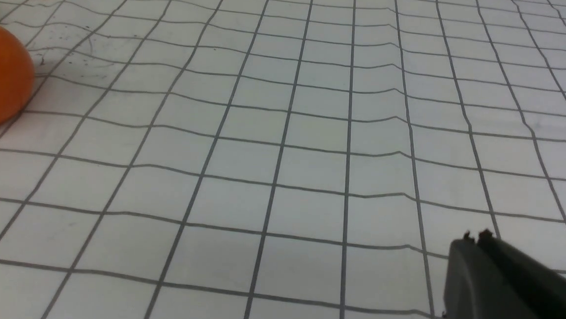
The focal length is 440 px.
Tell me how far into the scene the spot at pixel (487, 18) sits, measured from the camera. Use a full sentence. The spot at pixel (487, 18) is at a depth of 48.6 centimetres.
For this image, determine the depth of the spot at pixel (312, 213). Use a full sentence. The spot at pixel (312, 213) appears at a camera distance of 27.5 centimetres.
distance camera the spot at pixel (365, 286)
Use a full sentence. The range from the camera to the spot at pixel (365, 286) is 24.0 centimetres.
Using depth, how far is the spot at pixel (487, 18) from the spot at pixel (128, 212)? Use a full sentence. The spot at pixel (487, 18) and the spot at pixel (128, 212) sit about 42.7 centimetres from each other.
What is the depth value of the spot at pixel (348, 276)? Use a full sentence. The range from the camera to the spot at pixel (348, 276) is 24.3 centimetres.
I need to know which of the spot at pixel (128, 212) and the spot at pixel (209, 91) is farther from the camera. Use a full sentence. Of the spot at pixel (128, 212) and the spot at pixel (209, 91), the one farther from the camera is the spot at pixel (209, 91).
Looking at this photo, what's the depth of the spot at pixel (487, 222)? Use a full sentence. The estimated depth of the spot at pixel (487, 222) from the camera is 27.5 centimetres.
